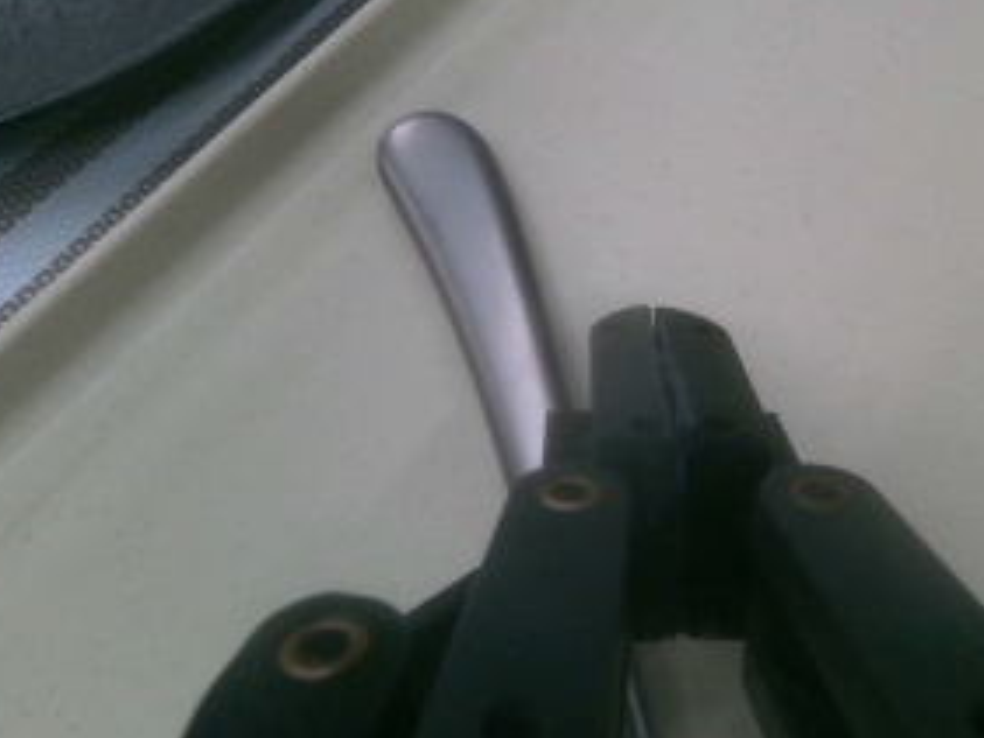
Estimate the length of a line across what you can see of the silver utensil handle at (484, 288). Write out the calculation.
True size: about 1.4 cm
Opposite edges: (445, 305), (529, 270)
Apparent size = sqrt((529 - 445)^2 + (305 - 270)^2) = 91 px
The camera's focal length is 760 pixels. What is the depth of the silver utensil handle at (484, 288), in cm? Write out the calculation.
Depth = focal length * true size / apparent size = 760 * 1.4 / 91 = 11.7 cm
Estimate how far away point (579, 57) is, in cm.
14.0
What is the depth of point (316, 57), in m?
0.129
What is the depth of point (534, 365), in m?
0.106
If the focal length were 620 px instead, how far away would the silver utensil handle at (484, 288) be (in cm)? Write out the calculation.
Depth = focal length * true size / apparent size = 620 * 1.4 / 91 = 9.5 cm
